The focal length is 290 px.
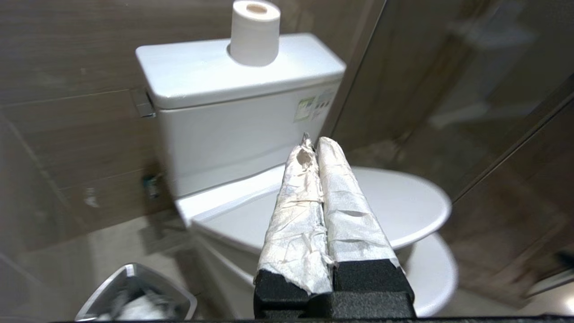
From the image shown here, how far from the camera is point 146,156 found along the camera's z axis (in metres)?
0.924

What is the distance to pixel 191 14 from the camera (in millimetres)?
671

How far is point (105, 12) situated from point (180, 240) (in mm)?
802

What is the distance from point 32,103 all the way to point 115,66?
193 mm

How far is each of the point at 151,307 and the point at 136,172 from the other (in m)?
0.422

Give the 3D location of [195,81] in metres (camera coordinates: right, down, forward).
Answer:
(-0.169, -0.158, 0.539)

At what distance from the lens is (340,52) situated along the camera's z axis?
98.1 centimetres

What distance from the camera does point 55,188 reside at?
33.01 inches

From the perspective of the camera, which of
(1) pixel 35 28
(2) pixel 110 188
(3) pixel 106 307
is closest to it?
(1) pixel 35 28

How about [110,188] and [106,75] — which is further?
[110,188]

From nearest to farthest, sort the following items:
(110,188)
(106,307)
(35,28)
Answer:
1. (35,28)
2. (106,307)
3. (110,188)

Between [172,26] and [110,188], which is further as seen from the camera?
[110,188]

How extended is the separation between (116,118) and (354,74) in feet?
2.555

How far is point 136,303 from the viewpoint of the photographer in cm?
79.2

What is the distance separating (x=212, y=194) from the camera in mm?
713

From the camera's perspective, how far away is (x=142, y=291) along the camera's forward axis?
0.743 m

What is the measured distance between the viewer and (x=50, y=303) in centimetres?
63.3

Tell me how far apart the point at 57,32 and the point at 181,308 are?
65.4 cm

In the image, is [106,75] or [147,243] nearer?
[106,75]

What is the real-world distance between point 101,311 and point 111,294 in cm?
4.1

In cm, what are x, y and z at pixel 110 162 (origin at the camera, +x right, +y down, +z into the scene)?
(-52.9, -1.4, 87.4)

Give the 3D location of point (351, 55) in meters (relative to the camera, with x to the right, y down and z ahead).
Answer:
(0.224, -0.384, 1.002)

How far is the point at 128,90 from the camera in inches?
28.72
